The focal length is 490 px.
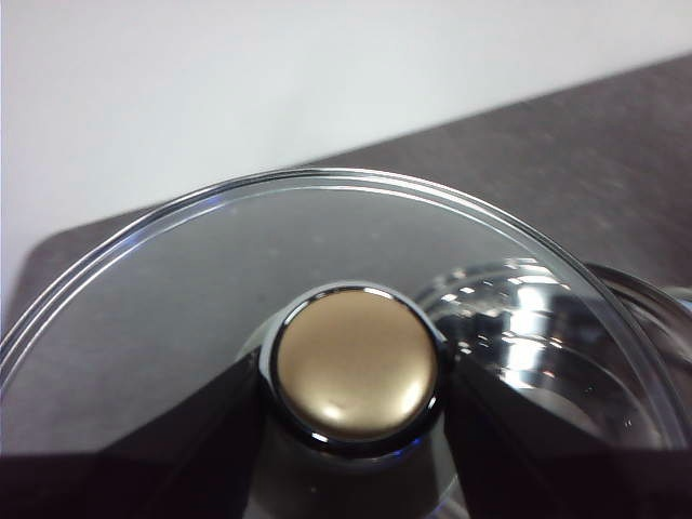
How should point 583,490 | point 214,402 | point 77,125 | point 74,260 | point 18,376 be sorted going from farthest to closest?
1. point 74,260
2. point 77,125
3. point 18,376
4. point 214,402
5. point 583,490

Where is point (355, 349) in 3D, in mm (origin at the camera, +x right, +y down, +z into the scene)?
(0, 19, 106)

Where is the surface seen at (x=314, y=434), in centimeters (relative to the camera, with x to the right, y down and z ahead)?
(-0.8, 3.4, 9.6)

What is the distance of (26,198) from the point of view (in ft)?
2.459

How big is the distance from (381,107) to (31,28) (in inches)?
19.52

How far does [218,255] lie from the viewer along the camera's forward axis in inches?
7.43

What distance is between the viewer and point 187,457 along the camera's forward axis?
3.11 inches

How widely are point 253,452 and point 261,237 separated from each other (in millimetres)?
96

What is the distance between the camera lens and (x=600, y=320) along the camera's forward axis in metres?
0.169

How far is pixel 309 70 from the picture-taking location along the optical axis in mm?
748

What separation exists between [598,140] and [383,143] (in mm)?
346

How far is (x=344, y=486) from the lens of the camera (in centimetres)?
11.1

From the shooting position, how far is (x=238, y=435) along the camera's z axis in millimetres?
100

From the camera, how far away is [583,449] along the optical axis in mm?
77

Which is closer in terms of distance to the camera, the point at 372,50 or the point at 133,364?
the point at 133,364

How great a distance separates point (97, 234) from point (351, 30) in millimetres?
511

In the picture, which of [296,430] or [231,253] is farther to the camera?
[231,253]

